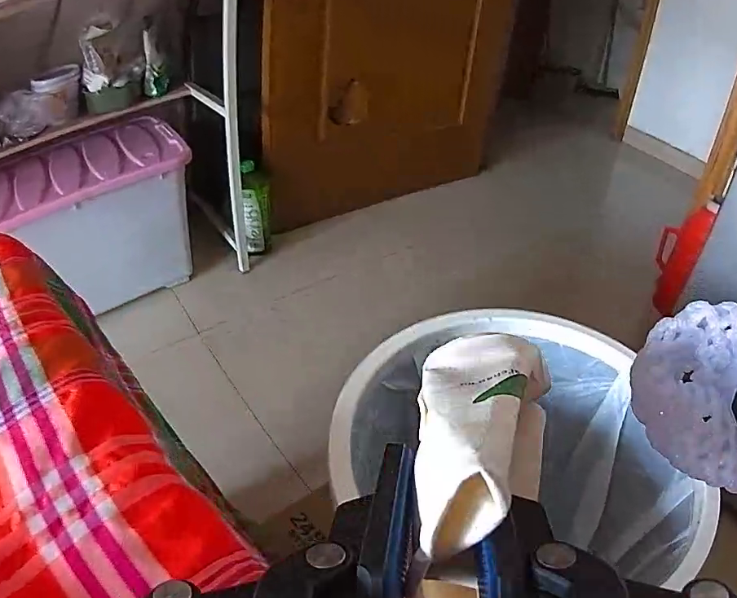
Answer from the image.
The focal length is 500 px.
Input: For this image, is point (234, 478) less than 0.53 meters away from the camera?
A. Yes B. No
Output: B
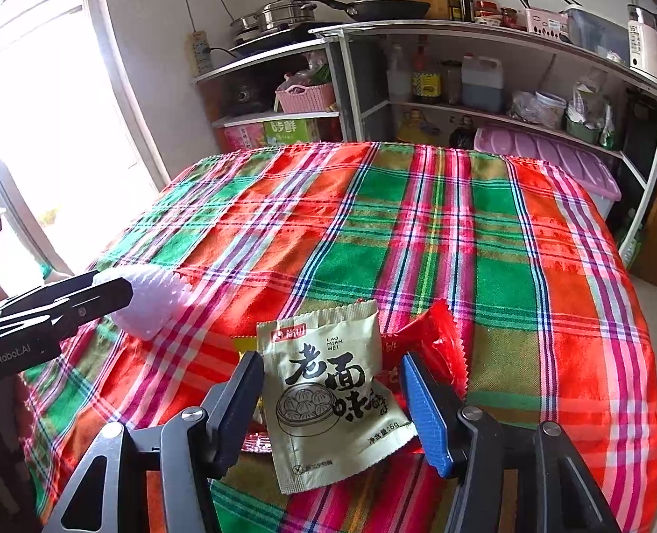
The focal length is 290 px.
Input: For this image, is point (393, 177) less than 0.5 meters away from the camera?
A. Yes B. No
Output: A
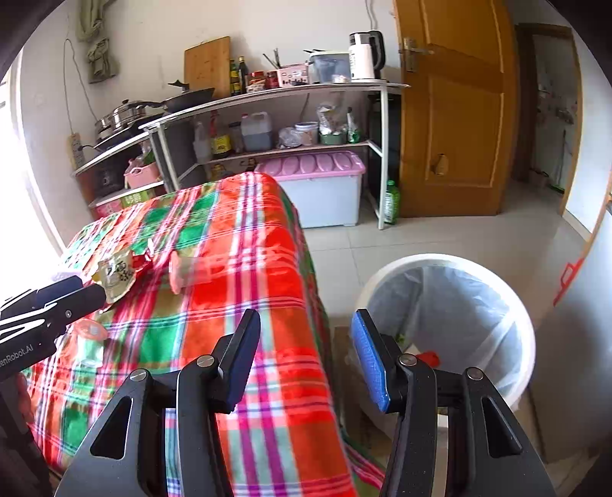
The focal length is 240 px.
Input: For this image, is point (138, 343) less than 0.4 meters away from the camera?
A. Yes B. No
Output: A
